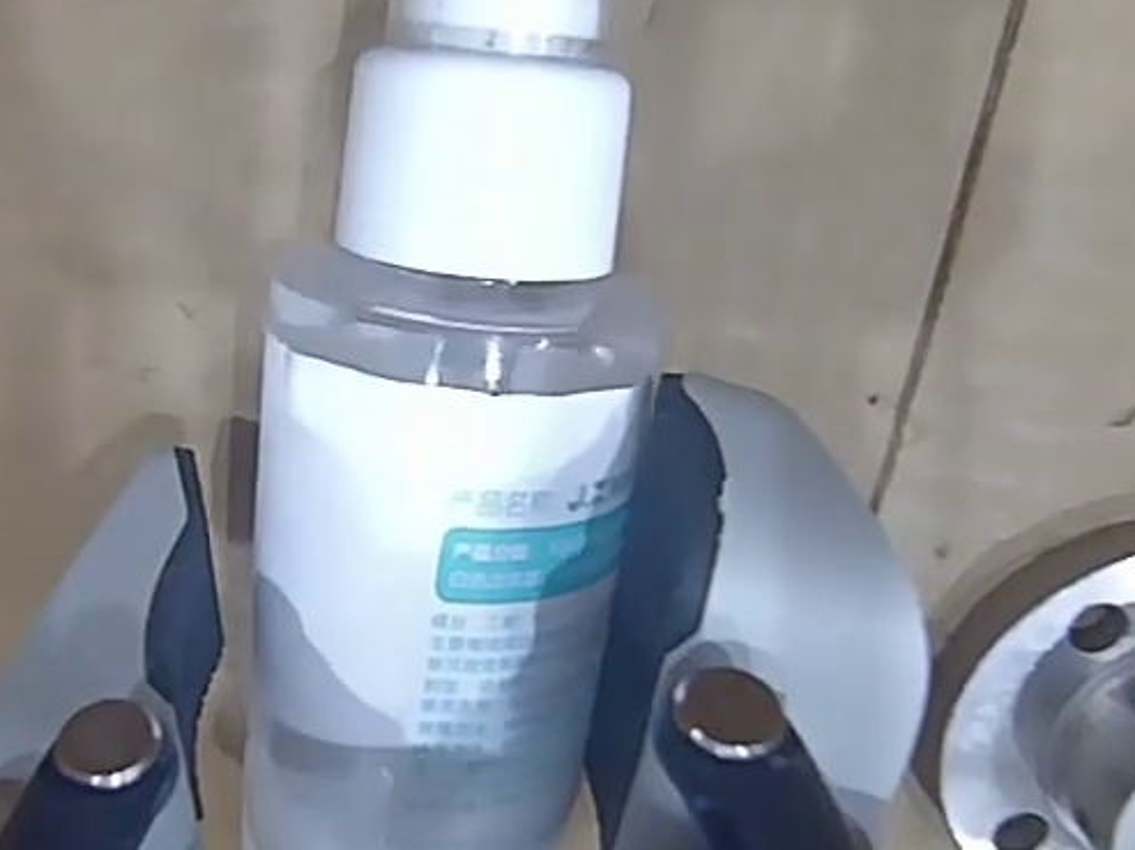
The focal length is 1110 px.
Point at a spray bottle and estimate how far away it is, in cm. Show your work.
Pixel: (461, 362)
Endpoints: (263, 372), (646, 400)
Apparent size = sqrt((646 - 263)^2 + (400 - 372)^2) = 384 px
Real size: about 3.5 cm
Depth = focal length * real size / apparent size = 1110 * 3.5 / 384 = 10.1 cm
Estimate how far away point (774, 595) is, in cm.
8.8
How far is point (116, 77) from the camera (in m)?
0.122
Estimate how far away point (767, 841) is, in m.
0.073
